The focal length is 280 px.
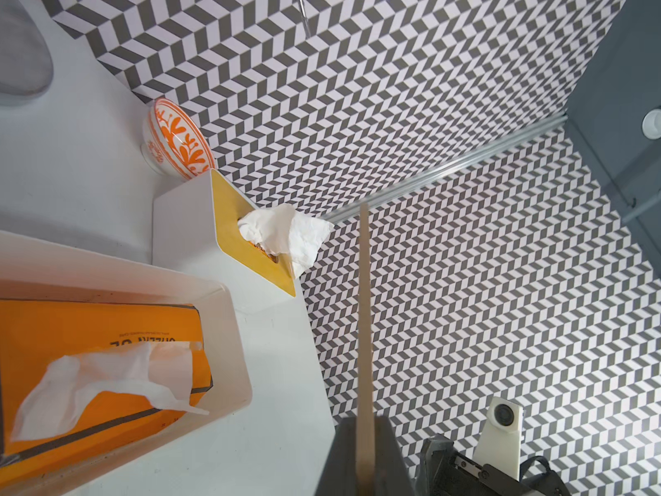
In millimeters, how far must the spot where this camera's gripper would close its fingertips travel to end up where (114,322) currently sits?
223

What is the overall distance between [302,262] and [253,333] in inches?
6.90

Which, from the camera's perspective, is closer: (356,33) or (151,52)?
(151,52)

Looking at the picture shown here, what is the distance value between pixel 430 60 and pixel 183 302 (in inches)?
24.38

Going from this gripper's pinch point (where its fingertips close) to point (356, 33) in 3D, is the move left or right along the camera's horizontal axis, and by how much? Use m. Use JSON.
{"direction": "right", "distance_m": 0.040}

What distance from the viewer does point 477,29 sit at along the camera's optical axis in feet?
1.811

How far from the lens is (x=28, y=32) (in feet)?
1.087

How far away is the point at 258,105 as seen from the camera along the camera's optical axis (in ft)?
1.818

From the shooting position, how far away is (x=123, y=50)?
17.02 inches

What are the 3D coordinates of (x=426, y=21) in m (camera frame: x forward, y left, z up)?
(0.515, -0.176, 0.381)

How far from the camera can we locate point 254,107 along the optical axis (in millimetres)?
556

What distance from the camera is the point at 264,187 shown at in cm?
74.9

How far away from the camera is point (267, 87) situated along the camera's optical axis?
0.531m

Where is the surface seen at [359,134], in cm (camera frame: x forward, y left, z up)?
(69.4, -7.7, 25.8)

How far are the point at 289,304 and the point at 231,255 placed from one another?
0.409 metres

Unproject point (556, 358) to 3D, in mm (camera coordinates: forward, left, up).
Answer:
(670, -597, -272)

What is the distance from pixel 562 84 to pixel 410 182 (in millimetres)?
472

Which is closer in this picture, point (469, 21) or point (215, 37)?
point (215, 37)

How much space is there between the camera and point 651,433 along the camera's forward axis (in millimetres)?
569

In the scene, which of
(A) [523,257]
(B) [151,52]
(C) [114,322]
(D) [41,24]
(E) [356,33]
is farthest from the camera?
(A) [523,257]

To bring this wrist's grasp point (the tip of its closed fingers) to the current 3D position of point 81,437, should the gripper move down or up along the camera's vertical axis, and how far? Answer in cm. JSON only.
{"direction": "down", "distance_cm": 5.5}

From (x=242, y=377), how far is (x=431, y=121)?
2.354 ft

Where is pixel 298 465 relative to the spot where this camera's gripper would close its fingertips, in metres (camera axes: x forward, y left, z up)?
(0.408, 0.067, -0.324)

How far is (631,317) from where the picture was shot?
25.53 inches

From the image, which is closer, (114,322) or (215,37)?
(114,322)

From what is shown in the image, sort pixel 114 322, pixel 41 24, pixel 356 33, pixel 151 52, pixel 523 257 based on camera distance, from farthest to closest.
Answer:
pixel 523 257 > pixel 356 33 > pixel 151 52 > pixel 41 24 > pixel 114 322

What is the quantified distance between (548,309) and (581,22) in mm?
638
